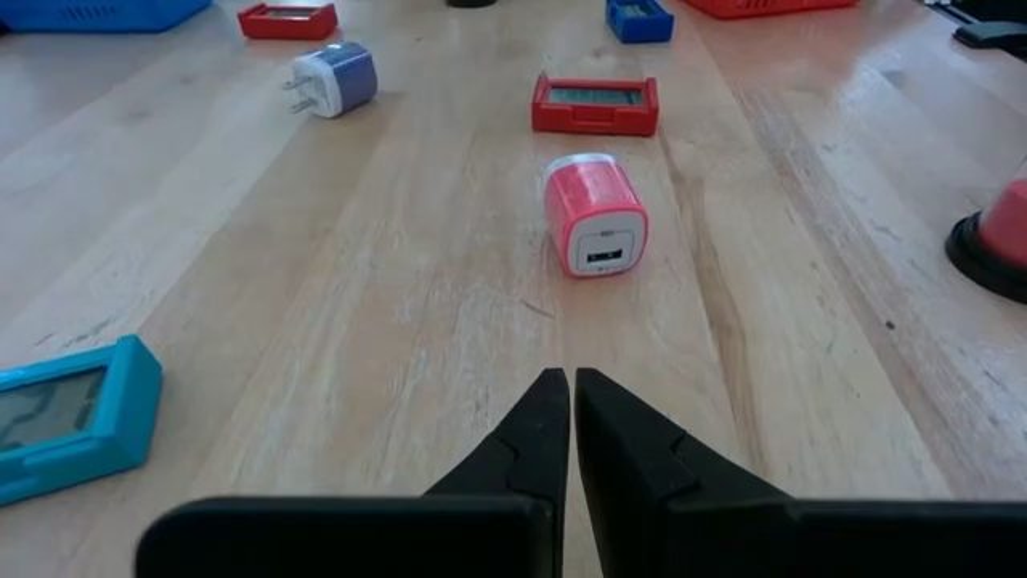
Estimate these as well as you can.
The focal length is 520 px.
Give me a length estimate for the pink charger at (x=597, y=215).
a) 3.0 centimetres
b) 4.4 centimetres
b
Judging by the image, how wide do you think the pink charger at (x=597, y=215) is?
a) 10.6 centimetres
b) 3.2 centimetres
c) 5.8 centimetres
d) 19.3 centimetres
b
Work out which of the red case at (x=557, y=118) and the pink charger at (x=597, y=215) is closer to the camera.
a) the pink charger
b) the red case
a
